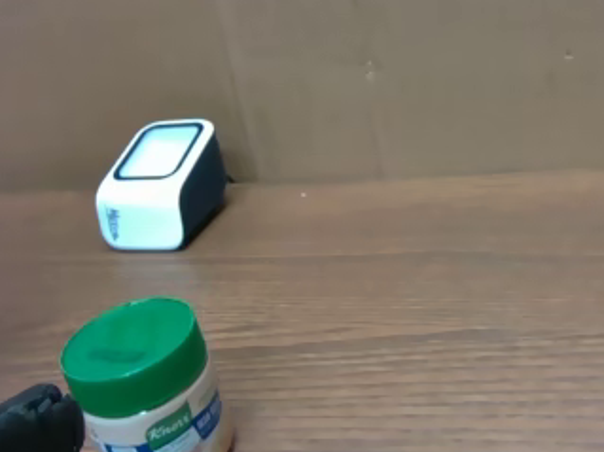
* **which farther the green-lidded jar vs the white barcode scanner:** the white barcode scanner
